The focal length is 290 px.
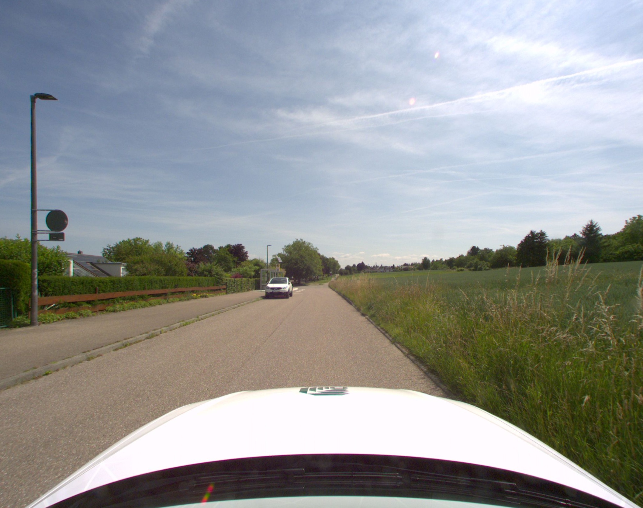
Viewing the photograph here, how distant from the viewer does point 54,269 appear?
1057cm

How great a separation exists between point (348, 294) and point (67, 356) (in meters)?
15.3

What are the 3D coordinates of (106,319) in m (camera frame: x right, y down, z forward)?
(-6.86, 2.08, 9.22)

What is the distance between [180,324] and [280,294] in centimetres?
1285

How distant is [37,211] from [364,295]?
1222 cm

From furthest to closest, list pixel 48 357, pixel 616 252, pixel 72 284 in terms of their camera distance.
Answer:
pixel 616 252 → pixel 72 284 → pixel 48 357

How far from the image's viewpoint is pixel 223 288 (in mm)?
24510

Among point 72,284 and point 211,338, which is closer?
point 211,338

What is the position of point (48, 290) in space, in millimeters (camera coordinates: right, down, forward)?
(-8191, 1099, 8733)

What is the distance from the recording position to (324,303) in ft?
56.0

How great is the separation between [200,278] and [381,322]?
49.6 ft

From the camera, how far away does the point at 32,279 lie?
8.19 meters

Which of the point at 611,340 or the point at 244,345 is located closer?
the point at 611,340

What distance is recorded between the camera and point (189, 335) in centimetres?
766

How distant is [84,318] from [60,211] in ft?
11.4

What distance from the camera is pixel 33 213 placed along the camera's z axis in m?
7.95

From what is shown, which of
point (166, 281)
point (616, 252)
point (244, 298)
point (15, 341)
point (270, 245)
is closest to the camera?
point (15, 341)

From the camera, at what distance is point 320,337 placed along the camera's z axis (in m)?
7.23

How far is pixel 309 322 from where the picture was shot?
9773 mm

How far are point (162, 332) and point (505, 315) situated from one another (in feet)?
26.5

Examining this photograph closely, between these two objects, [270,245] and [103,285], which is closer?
[103,285]

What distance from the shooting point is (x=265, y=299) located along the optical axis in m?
21.3

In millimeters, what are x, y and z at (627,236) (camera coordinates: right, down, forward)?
(77227, -4196, 75672)
